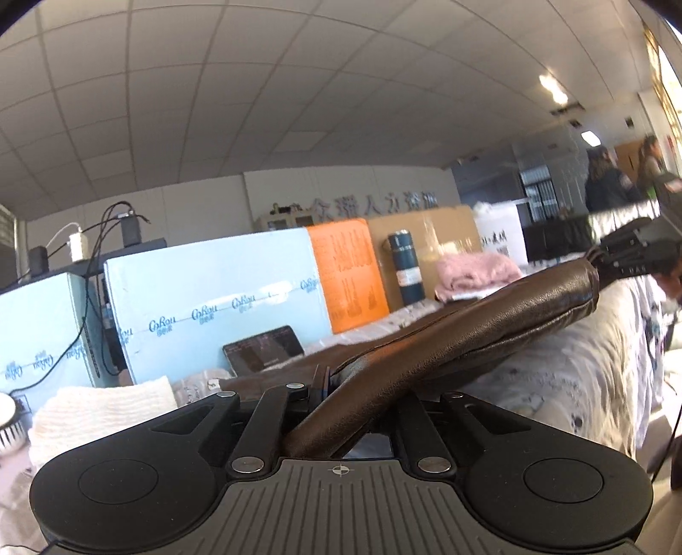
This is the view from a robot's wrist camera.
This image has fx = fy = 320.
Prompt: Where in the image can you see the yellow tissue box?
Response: Can't see any yellow tissue box.

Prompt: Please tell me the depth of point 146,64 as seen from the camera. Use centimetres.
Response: 139.5 centimetres.

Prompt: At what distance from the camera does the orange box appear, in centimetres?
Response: 80.7 centimetres.

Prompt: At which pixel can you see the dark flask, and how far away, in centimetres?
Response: 405,264, 79.2 centimetres

